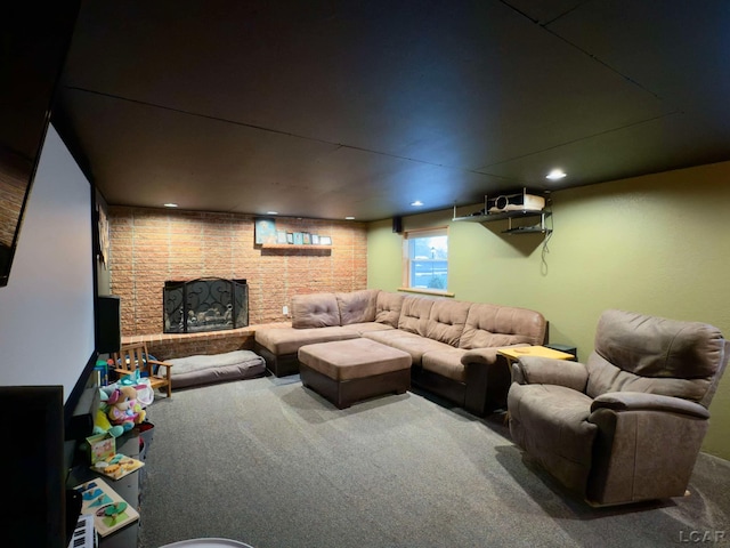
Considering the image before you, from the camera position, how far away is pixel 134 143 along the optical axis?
7.04 feet

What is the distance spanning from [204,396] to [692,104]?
4.32 m

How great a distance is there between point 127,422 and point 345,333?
2.85 metres

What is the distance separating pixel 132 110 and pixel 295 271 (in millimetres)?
4134

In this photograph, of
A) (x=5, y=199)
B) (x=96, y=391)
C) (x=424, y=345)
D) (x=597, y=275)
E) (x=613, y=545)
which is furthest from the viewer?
(x=424, y=345)

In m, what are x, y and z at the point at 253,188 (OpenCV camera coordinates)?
(-1.09, -0.83, 3.50)

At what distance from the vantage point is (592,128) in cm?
191

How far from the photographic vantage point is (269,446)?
2711 mm

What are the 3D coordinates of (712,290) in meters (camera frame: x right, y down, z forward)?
(2.51, 0.12, 2.58)

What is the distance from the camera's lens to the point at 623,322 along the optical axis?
2.65 metres

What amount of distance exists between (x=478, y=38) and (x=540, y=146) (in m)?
1.29

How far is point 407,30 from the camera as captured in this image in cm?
110

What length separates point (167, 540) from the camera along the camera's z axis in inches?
70.9

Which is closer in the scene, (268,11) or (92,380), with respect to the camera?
(268,11)

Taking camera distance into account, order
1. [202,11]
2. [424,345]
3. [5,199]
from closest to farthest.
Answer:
[5,199] → [202,11] → [424,345]

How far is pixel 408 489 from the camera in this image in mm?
2207

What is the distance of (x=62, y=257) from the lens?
1.73m

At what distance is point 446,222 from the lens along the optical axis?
16.1 ft

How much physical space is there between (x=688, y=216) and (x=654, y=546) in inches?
87.8

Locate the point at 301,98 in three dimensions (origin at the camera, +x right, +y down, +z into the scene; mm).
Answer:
(-277, -766, 1566)

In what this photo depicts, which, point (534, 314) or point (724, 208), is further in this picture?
point (534, 314)

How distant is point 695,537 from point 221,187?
408 cm

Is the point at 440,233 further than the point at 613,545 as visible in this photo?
Yes
